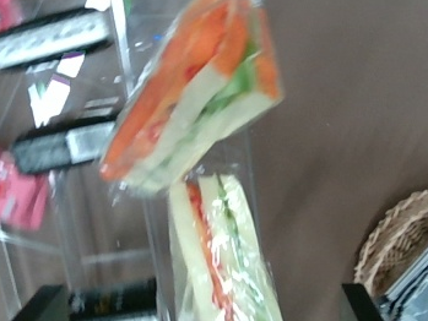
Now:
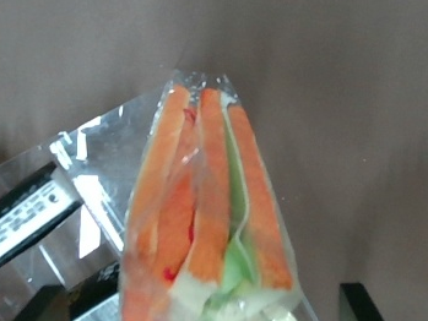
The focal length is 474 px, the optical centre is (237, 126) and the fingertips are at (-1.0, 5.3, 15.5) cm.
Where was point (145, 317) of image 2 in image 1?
[149, 115]
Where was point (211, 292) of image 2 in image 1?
[219, 88]
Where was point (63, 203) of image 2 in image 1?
[98, 34]
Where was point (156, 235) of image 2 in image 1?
[193, 38]
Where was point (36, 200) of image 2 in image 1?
[78, 24]
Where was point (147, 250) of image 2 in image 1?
[184, 47]
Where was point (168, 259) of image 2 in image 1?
[195, 58]
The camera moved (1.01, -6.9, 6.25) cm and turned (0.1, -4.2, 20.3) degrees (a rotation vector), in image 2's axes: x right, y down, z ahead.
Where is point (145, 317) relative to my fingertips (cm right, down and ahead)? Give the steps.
Same point in image 1: (149, 115)
Lens distortion: small
Without the rotation = (149, 115) rotated by (-0.1, 4.2, -20.3) degrees = (186, 141)
Disparity in y = 141 - 317 = -176 px
Pixels from centre = 141 - 126 = 15 px
Depth = (focal length * move down - pixels from centre * move ahead) / disparity = (474 * (-6.9) - 15 * 6.25) / (-176) = (-3270.6 - 93.75) / (-176) = -3364.35 / (-176) = 19.1 cm
Right of the camera = (x - centre x) * depth / focal length = (145 - 237) * 19.1 / 474 = -3.7 cm
Down from the camera = (y - centre y) * depth / focal length = (317 - 126) * 19.1 / 474 = 7.7 cm
From the fingertips = (right, down, depth) - fingertips = (-3.7, 7.7, 19.1) - (-1.0, 5.3, 15.5) = (-2.7, 2.4, 3.6) cm
Is that point where the fingertips would close? no
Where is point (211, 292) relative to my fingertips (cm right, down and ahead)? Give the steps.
Same point in image 1: (219, 88)
Lens distortion: small
Without the rotation = (219, 88) rotated by (-0.1, 4.2, -20.3) degrees = (241, 91)
Disparity in y = 91 - 292 = -201 px
Pixels from centre = 91 - 126 = -35 px
Depth = (focal length * move down - pixels from centre * move ahead) / disparity = (474 * (-6.9) - (-35) * 6.25) / (-201) = (-3270.6 - (-218.75)) / (-201) = -3051.85 / (-201) = 15.2 cm
Right of the camera = (x - centre x) * depth / focal length = (211 - 237) * 15.2 / 474 = -0.8 cm
Down from the camera = (y - centre y) * depth / focal length = (292 - 126) * 15.2 / 474 = 5.3 cm
From the fingertips = (right, down, depth) - fingertips = (-0.8, 5.3, 15.2) - (-1.0, 5.3, 15.5) = (0.2, 0.0, -0.3) cm
Is that point where the fingertips would close? yes
